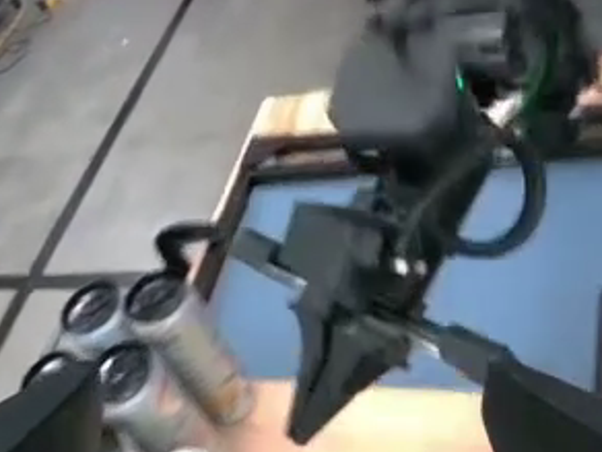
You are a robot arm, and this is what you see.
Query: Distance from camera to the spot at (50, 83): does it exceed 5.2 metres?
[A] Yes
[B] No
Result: B
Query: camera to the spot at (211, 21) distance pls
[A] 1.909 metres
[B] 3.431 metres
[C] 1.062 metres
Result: B
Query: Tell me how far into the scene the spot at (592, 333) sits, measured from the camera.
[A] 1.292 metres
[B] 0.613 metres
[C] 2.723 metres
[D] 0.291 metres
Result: B
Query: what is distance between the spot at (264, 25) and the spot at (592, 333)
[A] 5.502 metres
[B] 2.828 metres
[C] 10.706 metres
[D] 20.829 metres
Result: B
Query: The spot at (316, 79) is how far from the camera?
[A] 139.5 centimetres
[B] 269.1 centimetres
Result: B
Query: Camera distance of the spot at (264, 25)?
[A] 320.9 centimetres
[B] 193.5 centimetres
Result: A
